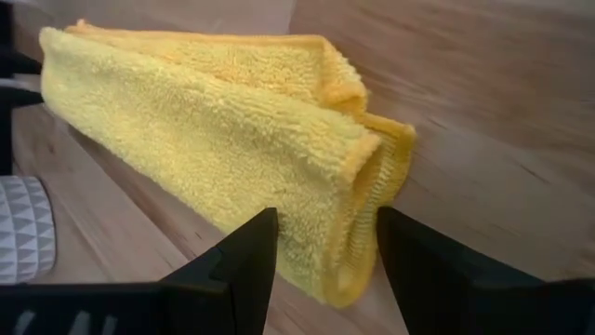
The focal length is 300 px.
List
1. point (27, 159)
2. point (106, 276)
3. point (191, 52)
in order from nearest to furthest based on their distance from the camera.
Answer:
point (191, 52) → point (106, 276) → point (27, 159)

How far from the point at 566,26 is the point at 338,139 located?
63 millimetres

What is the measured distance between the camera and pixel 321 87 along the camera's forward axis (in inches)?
4.33

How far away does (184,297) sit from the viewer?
39mm

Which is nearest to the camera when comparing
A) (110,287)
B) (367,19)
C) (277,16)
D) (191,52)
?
(110,287)

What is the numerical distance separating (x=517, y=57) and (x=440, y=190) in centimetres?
4.1

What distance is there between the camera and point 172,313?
0.036 m

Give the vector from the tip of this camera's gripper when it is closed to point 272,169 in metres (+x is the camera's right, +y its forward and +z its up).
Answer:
(-0.022, 0.007, 0.018)

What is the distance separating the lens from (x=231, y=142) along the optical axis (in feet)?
0.417

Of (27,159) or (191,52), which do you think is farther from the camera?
(27,159)

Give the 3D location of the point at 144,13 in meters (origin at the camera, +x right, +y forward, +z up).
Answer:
(-0.095, 0.180, 0.094)

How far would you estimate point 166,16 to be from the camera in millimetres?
166

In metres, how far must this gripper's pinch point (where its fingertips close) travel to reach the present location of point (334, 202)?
0.011

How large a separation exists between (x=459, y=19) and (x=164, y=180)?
0.146 meters

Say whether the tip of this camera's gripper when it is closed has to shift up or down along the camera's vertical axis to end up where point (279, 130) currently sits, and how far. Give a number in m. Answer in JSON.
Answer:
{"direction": "up", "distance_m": 0.032}

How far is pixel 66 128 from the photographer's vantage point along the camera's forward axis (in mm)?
278

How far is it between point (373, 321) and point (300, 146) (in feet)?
0.226

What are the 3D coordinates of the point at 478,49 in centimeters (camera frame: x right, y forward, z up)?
(4.9, 8.3, 3.3)

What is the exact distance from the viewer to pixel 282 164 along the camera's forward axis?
4.43 inches

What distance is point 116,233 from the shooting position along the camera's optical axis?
231mm

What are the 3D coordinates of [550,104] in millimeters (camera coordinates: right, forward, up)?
(62, 75, 16)

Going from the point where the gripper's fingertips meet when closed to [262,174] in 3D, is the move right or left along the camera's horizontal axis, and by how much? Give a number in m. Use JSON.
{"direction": "left", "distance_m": 0.026}

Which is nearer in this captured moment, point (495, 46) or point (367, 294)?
point (495, 46)

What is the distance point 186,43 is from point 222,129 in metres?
0.058

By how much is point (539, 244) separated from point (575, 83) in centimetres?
4.1

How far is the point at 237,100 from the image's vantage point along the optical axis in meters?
0.120

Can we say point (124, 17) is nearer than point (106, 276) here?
Yes
